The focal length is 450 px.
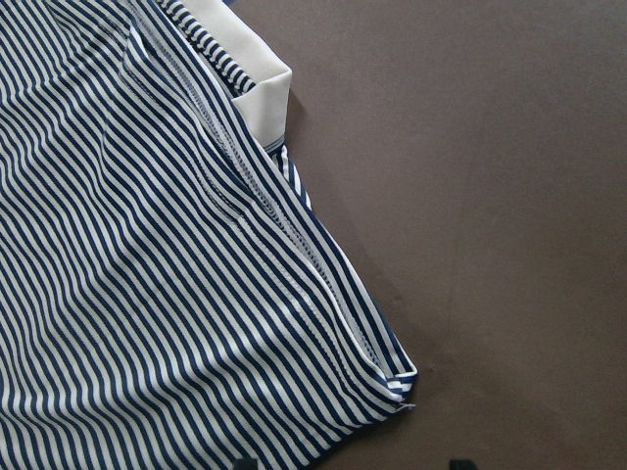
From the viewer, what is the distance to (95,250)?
0.873 ft

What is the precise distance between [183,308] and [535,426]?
0.602 feet

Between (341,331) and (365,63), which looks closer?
(341,331)

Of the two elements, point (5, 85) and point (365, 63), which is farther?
point (5, 85)

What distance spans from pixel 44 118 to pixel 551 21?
31.2 cm

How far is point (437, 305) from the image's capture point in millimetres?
226

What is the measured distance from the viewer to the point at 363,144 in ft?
0.83

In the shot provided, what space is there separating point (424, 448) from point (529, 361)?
0.210 ft

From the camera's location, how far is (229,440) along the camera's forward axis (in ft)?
0.75

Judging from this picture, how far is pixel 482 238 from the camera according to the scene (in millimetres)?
228

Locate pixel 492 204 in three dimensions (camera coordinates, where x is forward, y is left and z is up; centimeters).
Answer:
(23.1, -9.1, 1.5)

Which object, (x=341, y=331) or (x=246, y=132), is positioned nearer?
(x=341, y=331)

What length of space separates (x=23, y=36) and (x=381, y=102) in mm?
256

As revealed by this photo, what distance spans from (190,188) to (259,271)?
0.07m

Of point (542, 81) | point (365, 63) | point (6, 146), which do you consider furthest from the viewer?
point (6, 146)

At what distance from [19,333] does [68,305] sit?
0.122 ft

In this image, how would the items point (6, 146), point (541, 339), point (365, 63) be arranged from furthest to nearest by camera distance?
point (6, 146)
point (365, 63)
point (541, 339)

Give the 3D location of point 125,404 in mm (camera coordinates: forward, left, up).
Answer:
(239, 100, -91)

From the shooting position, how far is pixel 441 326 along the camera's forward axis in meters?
0.22

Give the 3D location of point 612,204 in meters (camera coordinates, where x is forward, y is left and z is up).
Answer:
(0.219, -0.144, 0.014)

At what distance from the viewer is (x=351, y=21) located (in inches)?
10.72

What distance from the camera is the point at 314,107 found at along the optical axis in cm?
26.6

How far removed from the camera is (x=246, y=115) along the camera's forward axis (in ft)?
0.83
